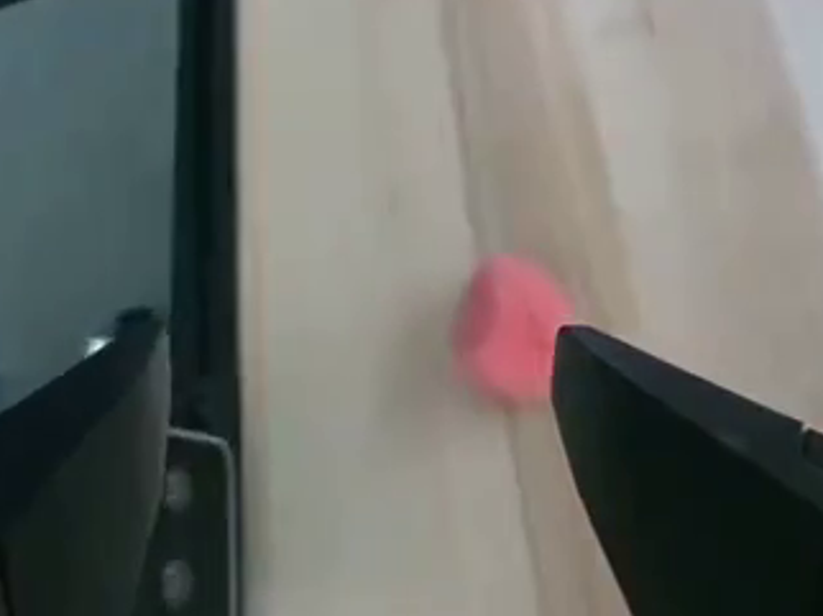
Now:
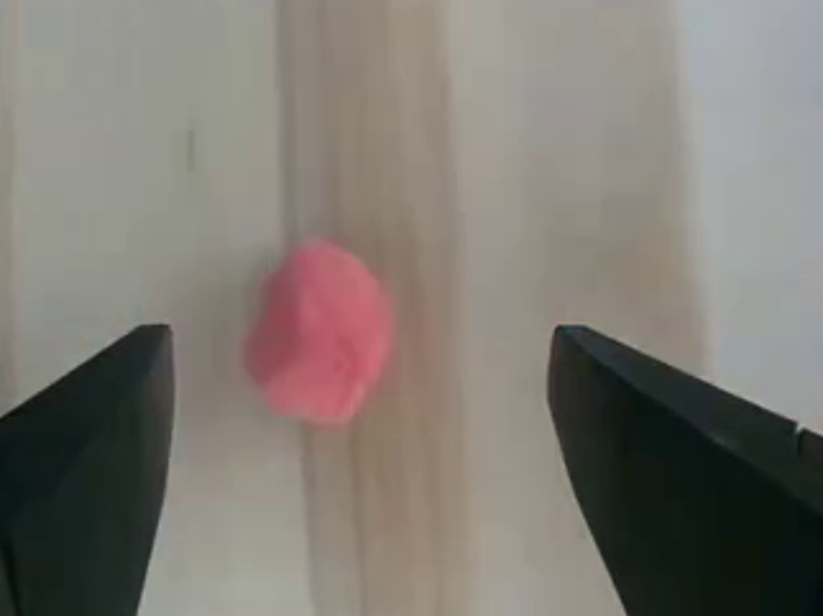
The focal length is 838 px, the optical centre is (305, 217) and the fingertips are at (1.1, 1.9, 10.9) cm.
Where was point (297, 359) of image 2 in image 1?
[493, 351]
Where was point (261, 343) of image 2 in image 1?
[464, 344]
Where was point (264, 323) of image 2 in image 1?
[464, 327]
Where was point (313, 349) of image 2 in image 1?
[506, 341]
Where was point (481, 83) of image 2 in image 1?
[625, 124]
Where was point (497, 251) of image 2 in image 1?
[660, 255]
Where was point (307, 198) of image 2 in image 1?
[490, 228]
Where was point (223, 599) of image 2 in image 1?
[439, 560]
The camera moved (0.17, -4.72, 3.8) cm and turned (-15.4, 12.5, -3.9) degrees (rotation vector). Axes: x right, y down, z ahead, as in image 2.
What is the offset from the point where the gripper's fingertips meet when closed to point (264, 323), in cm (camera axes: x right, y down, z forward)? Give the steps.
In image 1: (464, 327)
Lens distortion: small
With the camera's turn undone = (464, 327) rotated by (15.4, -12.5, 3.9) degrees = (278, 104)
Parallax in y = 104 - 323 = -219 px
Pixels from centre = 104 - 217 = -113 px
Depth = (focal length · move down - pixels from centre · move ahead) / parallax = (838 · (-4.72) - (-113) · 3.8) / (-219) = (-3955.36 - (-429.4)) / (-219) = -3525.96 / (-219) = 16.1 cm
Right of the camera = (x - centre x) · depth / focal length = (264 - 305) · 16.1 / 838 = -0.8 cm
Down from the camera = (y - centre y) · depth / focal length = (323 - 217) · 16.1 / 838 = 2.0 cm
Offset = (right, down, depth) - fingertips = (-0.8, 2.0, 16.1) - (1.1, 1.9, 10.9) = (-1.9, 0.1, 5.2) cm
Is that point where the fingertips would close? no
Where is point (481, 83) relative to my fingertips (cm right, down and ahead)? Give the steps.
In image 1: (625, 124)
Lens distortion: small
With the camera's turn undone = (625, 124) rotated by (15.4, -12.5, 3.9) degrees = (455, -88)
Parallax in y = -88 - 83 = -171 px
Pixels from centre = -88 - 217 = -305 px
Depth = (focal length · move down - pixels from centre · move ahead) / parallax = (838 · (-4.72) - (-305) · 3.8) / (-171) = (-3955.36 - (-1159)) / (-171) = -2796.36 / (-171) = 16.4 cm
Right of the camera = (x - centre x) · depth / focal length = (481 - 305) · 16.4 / 838 = 3.4 cm
Down from the camera = (y - centre y) · depth / focal length = (83 - 217) · 16.4 / 838 = -2.6 cm
Offset = (right, down, depth) - fingertips = (3.4, -2.6, 16.4) - (1.1, 1.9, 10.9) = (2.3, -4.5, 5.5) cm
Is that point where the fingertips would close? no
